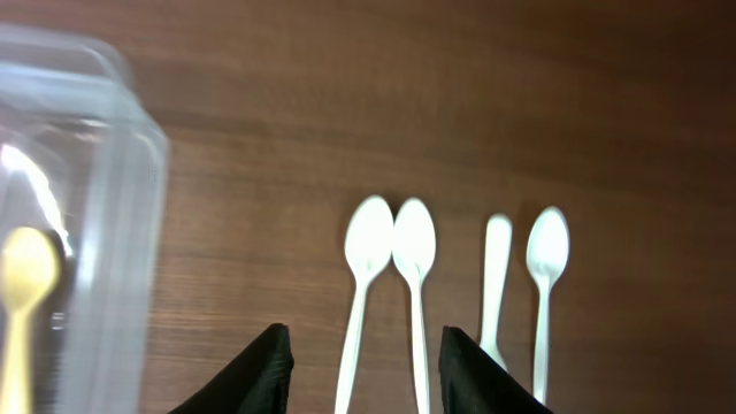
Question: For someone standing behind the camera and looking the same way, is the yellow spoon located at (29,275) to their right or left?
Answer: left

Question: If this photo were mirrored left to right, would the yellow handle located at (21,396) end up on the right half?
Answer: yes

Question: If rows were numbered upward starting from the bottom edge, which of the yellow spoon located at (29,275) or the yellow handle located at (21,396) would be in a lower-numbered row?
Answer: the yellow handle

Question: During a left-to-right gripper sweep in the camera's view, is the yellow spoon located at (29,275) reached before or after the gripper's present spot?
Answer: before

